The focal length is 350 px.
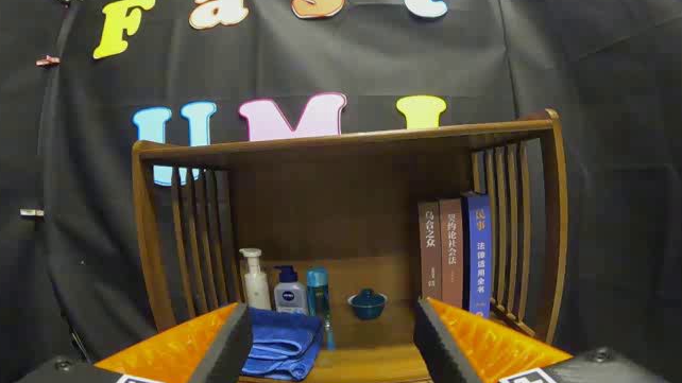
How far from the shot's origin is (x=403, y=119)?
3.605 feet

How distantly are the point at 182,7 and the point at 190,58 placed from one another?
0.308 meters

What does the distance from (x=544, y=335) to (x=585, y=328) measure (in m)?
0.717

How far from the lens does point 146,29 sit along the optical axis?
1.083m

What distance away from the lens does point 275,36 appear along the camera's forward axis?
43.63 inches

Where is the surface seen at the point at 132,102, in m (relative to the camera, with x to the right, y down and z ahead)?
(-0.759, -0.355, 1.061)

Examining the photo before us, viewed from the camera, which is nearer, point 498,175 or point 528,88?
point 498,175

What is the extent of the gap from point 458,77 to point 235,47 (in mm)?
811

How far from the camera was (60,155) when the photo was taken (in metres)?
1.020

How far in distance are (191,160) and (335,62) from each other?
0.801m

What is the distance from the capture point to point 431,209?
583 mm

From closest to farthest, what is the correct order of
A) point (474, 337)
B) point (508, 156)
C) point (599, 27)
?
point (474, 337) → point (508, 156) → point (599, 27)

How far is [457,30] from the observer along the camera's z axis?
1.145 m

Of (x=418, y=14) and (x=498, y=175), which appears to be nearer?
(x=498, y=175)

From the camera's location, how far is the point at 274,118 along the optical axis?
107.3 centimetres

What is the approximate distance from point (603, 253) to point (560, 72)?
2.352 feet

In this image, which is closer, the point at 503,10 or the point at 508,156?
the point at 508,156

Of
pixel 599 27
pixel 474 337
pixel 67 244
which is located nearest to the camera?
pixel 474 337

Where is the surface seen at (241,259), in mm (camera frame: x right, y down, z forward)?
(-218, 176, 738)

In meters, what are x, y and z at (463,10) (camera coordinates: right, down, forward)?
(0.506, -0.826, 1.159)

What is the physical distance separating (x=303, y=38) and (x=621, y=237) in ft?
4.212

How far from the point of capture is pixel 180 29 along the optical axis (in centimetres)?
109.5

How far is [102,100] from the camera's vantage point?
105.1 cm
